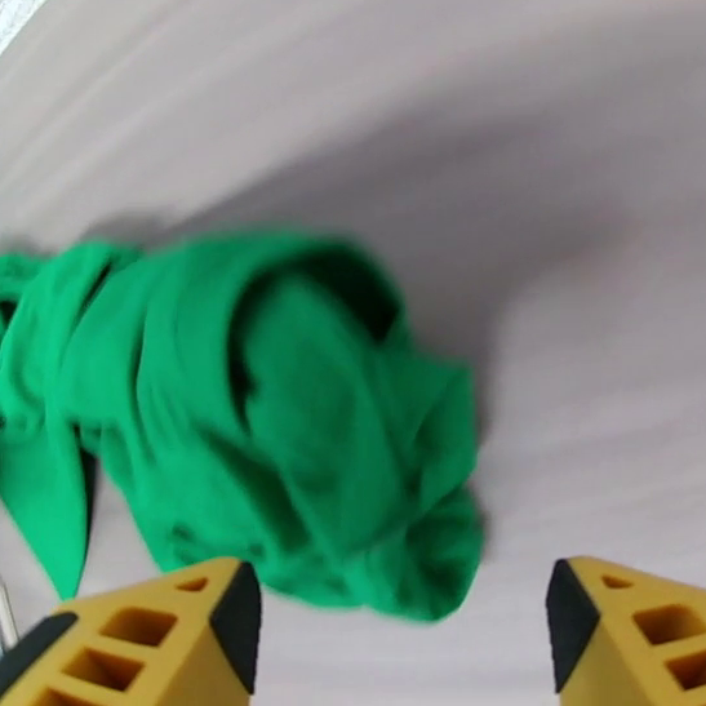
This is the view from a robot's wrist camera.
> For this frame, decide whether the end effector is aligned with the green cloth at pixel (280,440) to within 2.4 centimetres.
no
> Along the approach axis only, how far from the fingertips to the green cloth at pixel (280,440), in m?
0.053 metres
